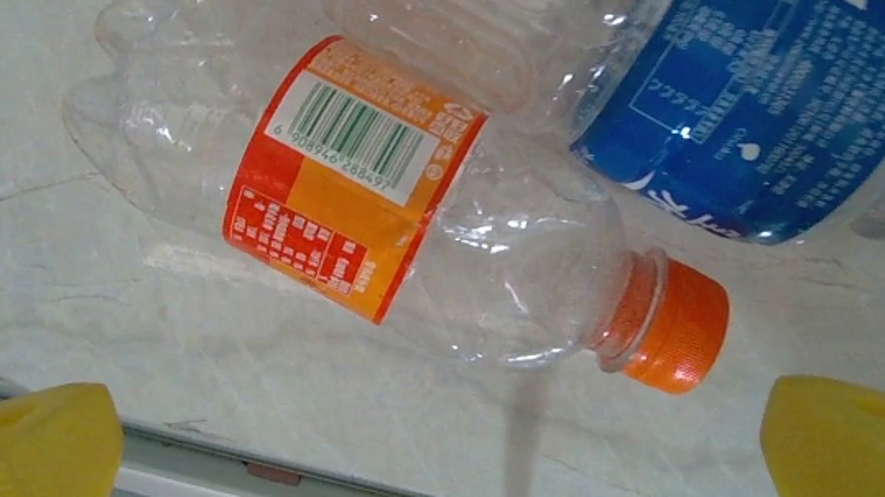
Operator: Is the blue bottle located at 765,84 closest to the left or right edge of the photo?
Robot: right
Operator: Pushing it away from the image centre, which direction does the blue bottle located at 765,84 go: left or right?
Robot: right
Operator: Treating the picture as a map oriented with north at the top, which is further south: the orange bottle located at 402,195 or the blue bottle located at 765,84?
Robot: the orange bottle
